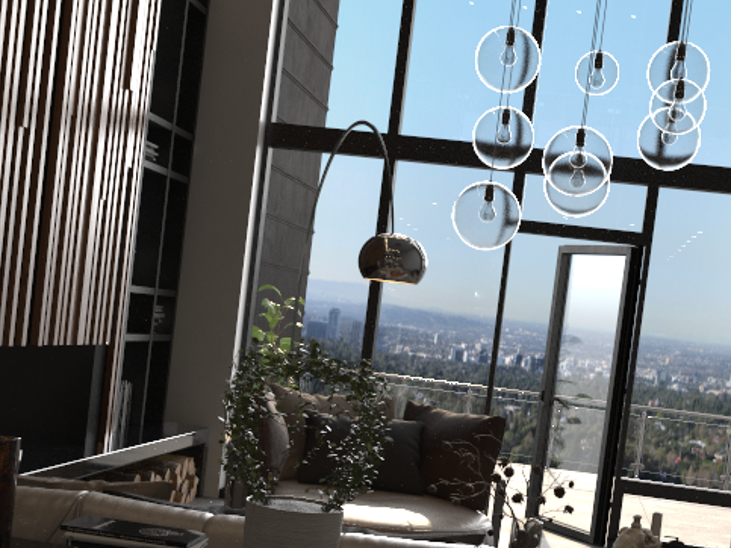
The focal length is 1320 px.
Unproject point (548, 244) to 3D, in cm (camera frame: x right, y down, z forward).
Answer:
(357, -55, 2595)

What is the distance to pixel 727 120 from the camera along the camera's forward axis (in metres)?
8.58

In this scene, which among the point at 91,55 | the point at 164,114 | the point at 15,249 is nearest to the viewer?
the point at 15,249

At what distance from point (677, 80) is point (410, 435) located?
300 cm

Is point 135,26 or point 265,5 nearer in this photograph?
point 135,26

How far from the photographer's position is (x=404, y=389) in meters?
8.81

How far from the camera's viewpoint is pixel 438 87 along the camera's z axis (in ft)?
29.1

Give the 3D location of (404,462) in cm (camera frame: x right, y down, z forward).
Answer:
(21, 99, 692)

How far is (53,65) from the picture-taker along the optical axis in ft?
19.8

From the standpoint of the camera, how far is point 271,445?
6.37 metres

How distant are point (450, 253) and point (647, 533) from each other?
613 centimetres

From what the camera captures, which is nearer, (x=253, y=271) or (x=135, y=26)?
(x=135, y=26)

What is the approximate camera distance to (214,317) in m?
8.77

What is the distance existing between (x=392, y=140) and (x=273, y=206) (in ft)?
3.05

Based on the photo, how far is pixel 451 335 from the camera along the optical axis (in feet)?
28.8

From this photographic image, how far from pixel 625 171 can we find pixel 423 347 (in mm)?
1733

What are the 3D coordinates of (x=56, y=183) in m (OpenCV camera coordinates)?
(-1.42, -0.41, 6.17)

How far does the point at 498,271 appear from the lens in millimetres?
8753

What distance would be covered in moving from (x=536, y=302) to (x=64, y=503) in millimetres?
23122

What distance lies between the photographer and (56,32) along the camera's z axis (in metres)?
6.04

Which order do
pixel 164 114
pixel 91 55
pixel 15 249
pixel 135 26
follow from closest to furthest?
pixel 15 249
pixel 91 55
pixel 135 26
pixel 164 114

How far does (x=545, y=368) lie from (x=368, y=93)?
2.26 metres

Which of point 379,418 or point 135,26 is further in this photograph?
point 135,26
